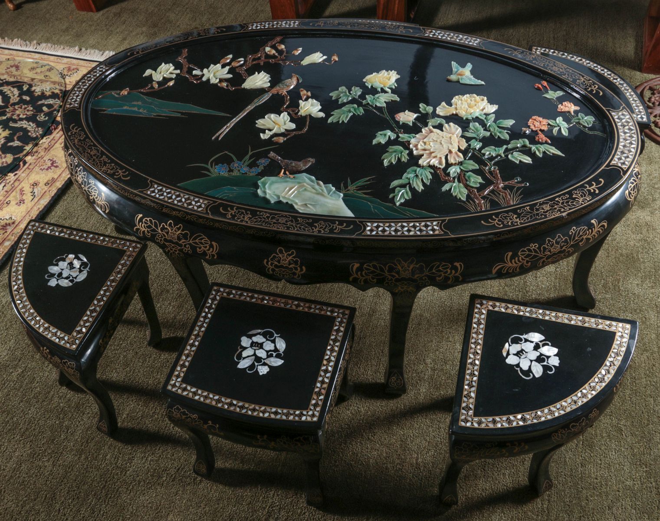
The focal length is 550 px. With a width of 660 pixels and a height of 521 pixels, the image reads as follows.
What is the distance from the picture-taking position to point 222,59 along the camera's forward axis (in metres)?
1.78

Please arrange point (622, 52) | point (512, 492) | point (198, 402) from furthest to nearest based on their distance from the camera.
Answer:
point (622, 52)
point (512, 492)
point (198, 402)

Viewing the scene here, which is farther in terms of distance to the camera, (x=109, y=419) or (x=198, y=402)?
(x=109, y=419)

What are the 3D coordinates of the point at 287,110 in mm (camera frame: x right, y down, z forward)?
(-121, -425, 1574)

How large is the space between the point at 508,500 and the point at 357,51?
1.40 metres

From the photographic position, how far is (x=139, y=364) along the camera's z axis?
1777 millimetres

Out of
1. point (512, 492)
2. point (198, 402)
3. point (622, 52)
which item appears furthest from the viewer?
point (622, 52)

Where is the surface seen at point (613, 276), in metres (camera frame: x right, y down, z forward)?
(1.01, 0.06, 1.96)

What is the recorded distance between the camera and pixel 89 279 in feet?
4.84

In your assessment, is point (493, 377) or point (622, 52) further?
point (622, 52)

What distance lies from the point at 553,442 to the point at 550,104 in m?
0.91

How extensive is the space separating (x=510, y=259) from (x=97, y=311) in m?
1.02

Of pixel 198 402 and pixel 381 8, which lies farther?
pixel 381 8

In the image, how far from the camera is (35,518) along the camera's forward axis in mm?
1467

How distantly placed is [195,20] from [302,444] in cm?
281

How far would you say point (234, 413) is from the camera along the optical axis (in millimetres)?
1211

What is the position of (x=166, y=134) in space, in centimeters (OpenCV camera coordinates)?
(-45, -35, 152)

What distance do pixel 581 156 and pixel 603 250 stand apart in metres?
0.79

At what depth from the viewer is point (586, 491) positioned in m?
1.48

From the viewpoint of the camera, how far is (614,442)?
156 centimetres

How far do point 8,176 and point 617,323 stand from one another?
2411 mm

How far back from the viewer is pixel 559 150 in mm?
1406

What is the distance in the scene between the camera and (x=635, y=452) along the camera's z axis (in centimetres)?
154
